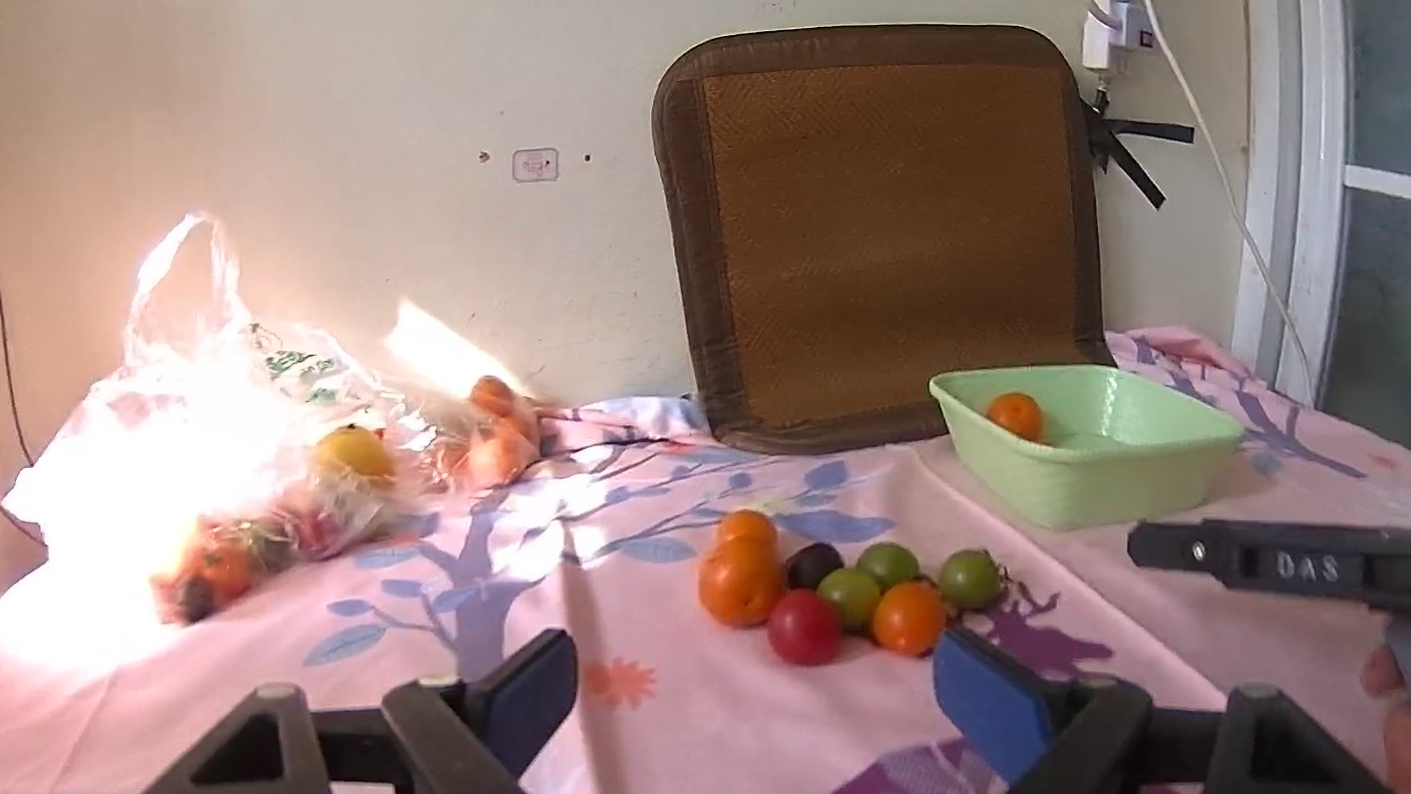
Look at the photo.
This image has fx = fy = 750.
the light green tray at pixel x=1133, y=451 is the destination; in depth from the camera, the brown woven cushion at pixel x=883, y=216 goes closer
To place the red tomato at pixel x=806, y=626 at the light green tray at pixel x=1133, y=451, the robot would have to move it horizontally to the right in the image.
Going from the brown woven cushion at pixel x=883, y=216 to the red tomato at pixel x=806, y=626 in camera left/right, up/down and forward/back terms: 8 centimetres left, 27 centimetres down and 28 centimetres back.
